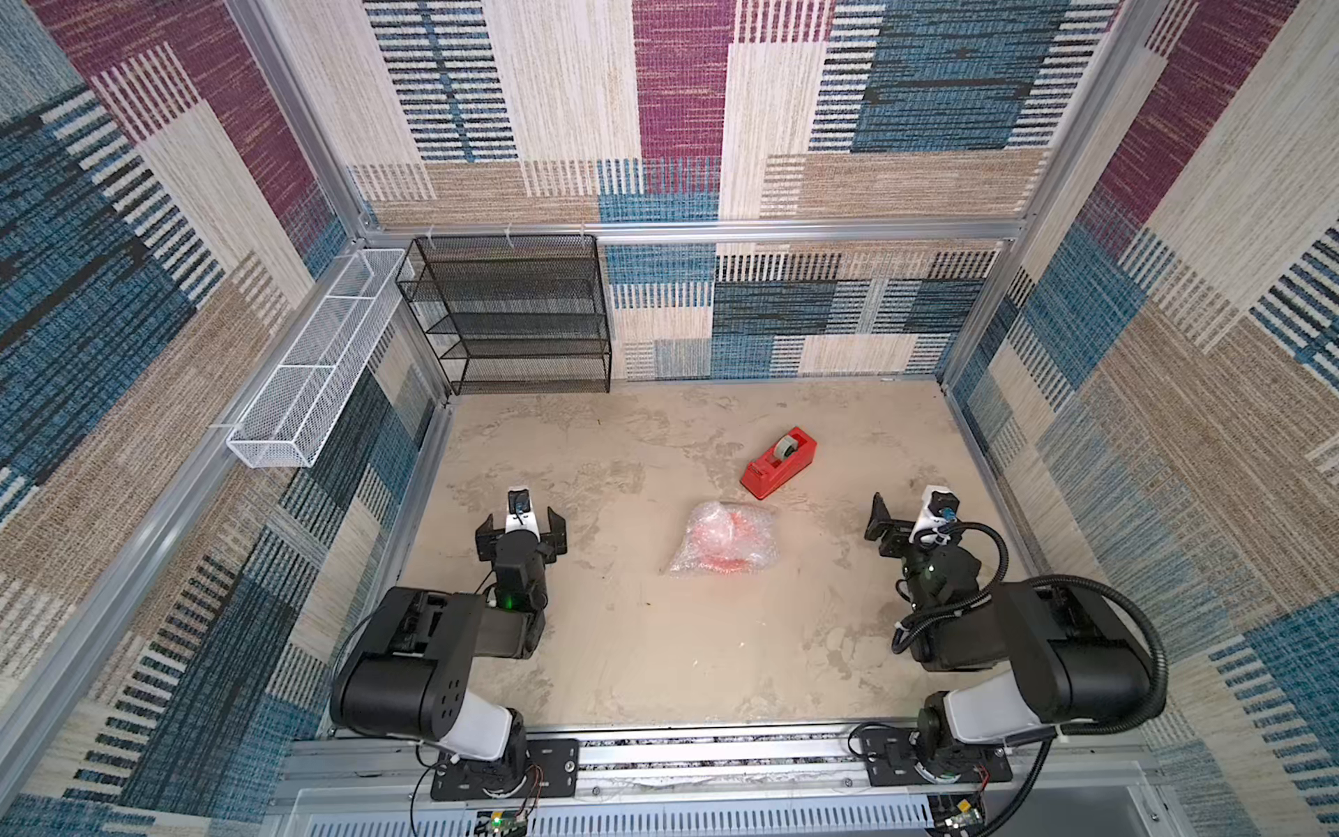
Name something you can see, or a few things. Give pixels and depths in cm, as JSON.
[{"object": "white wire mesh basket", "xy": [293, 416], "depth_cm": 72.1}, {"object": "black wire mesh shelf", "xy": [508, 314], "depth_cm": 111.8}]
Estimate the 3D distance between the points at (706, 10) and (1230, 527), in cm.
92.7
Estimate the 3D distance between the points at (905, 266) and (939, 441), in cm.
37.3
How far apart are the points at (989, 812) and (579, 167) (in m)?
1.13
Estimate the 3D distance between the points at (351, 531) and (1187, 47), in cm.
140.5
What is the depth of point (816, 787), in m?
0.74
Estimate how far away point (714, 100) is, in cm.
80.4
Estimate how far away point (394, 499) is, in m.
1.07
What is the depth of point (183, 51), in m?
0.62
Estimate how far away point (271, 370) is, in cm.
71.2
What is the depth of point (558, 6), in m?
0.70
